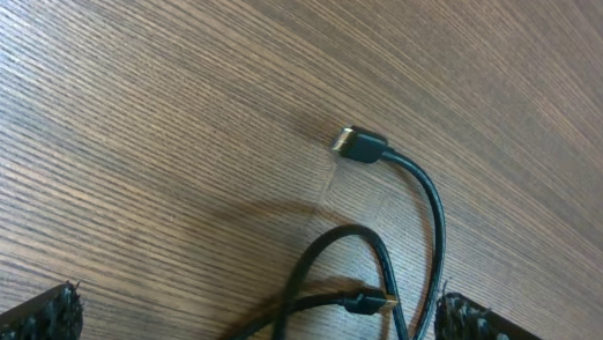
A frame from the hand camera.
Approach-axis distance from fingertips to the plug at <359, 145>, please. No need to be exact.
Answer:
roughly 4 inches
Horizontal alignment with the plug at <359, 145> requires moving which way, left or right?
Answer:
right
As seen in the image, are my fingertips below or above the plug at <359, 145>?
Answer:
below
